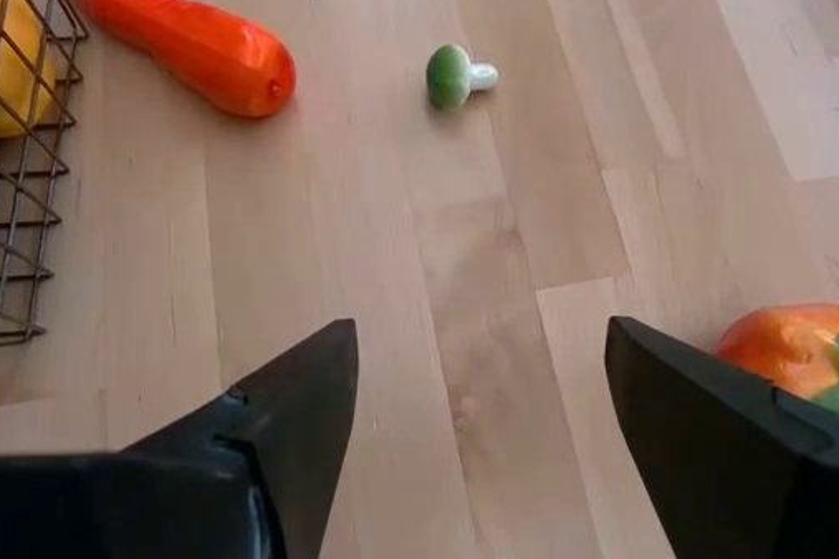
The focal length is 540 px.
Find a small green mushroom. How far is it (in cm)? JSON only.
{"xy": [457, 76], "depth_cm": 25.4}
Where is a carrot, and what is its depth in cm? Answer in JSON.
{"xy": [181, 38], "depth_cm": 25.1}
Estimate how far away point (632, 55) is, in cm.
28.8
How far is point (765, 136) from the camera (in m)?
0.275
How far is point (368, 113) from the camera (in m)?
0.271
